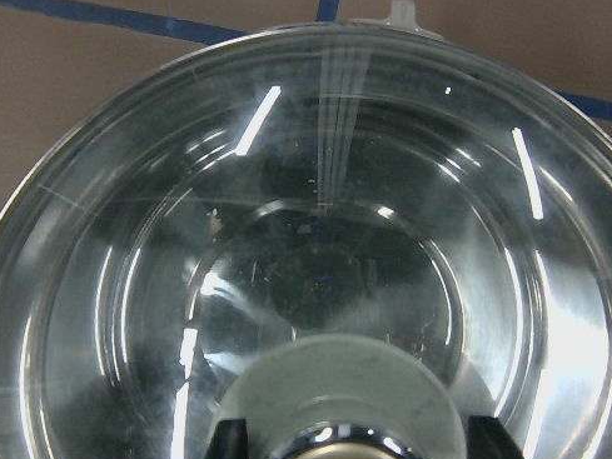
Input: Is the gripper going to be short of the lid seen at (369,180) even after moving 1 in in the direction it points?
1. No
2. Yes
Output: 2.
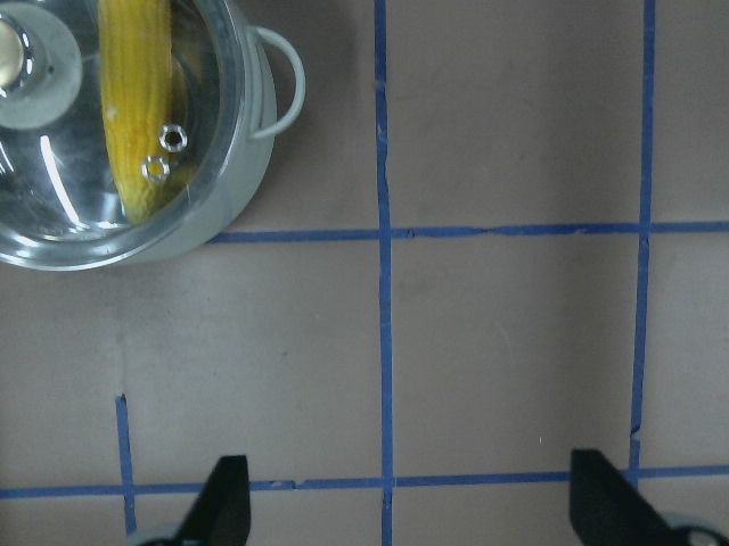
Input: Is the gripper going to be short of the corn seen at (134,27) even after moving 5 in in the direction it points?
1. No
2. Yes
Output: 2.
